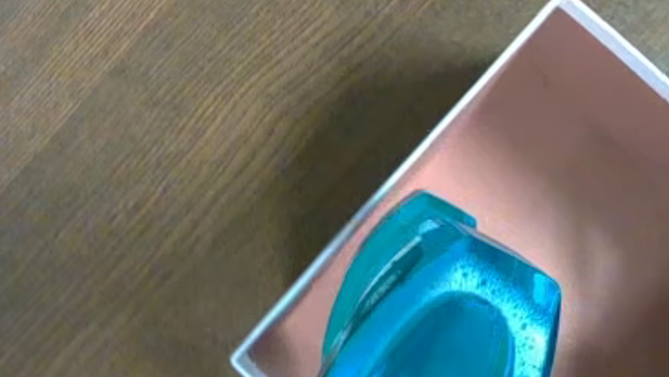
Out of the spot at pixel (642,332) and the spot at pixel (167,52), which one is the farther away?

The spot at pixel (167,52)

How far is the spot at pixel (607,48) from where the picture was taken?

About 216 millimetres

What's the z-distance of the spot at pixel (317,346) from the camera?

About 313 millimetres

